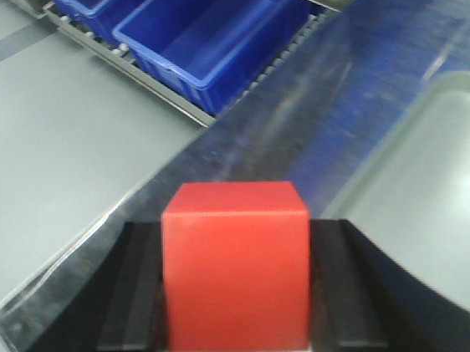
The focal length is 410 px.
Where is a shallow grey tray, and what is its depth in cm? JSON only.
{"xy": [424, 197], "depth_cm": 33.3}
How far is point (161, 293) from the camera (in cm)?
9.2
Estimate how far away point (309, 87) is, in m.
0.384
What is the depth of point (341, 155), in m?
0.338
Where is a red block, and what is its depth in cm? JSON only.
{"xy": [237, 253], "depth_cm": 9.5}
